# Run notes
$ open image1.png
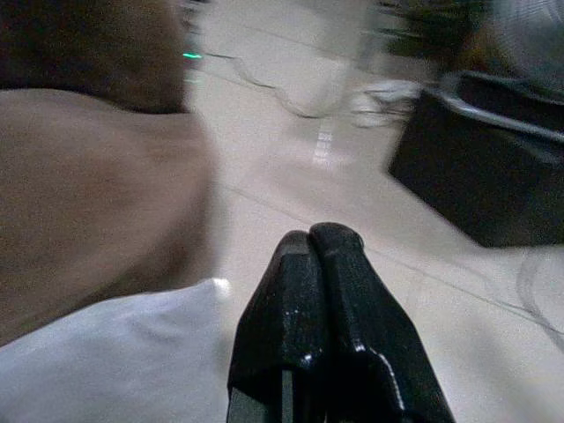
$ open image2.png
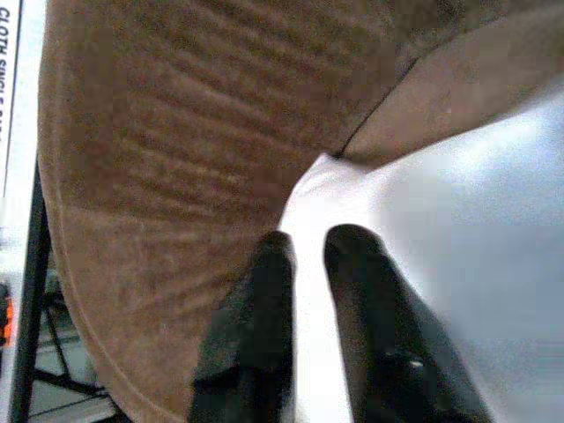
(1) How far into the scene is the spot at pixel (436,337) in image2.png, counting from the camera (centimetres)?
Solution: 6.5 cm.
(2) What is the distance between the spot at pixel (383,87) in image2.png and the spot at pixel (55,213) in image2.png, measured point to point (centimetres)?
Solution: 47.4 cm.
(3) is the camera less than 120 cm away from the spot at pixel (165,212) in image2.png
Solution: Yes.
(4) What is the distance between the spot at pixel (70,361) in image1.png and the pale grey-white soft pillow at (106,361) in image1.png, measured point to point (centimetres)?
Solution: 3.6 cm.
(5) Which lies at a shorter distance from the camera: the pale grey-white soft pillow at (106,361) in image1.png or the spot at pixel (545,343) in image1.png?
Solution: The pale grey-white soft pillow at (106,361) in image1.png.
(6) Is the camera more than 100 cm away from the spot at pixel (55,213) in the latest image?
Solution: No.
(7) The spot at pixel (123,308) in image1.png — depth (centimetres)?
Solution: 41.7 cm.
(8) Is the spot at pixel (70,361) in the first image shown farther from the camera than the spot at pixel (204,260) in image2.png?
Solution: No.
